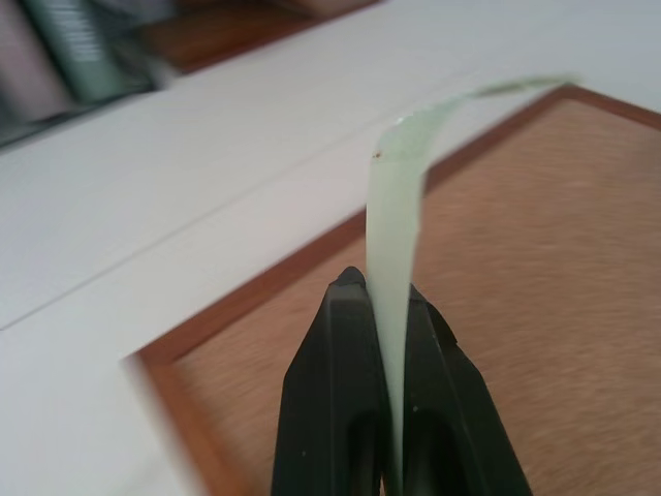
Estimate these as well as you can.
Which is the more faraway one, the surface at (x=546, y=153) or the surface at (x=192, y=373)? Reply in plain English. Between the surface at (x=546, y=153) and the surface at (x=192, y=373), the more distant from the lens is the surface at (x=546, y=153).
Report the point-to-point distance between the surface at (x=528, y=146) and the surface at (x=596, y=251). Reply in plain English. The Euclidean distance from the surface at (x=528, y=146) to the surface at (x=596, y=251) measures 10.7 cm.
How much more depth does the surface at (x=528, y=146) have than the surface at (x=628, y=350)? Reply in plain English. The depth gap between the surface at (x=628, y=350) and the farther surface at (x=528, y=146) is 11.3 cm.
Need depth of the surface at (x=201, y=323) from the camera. Reply in plain English. The surface at (x=201, y=323) lies at roughly 22.1 cm from the camera.
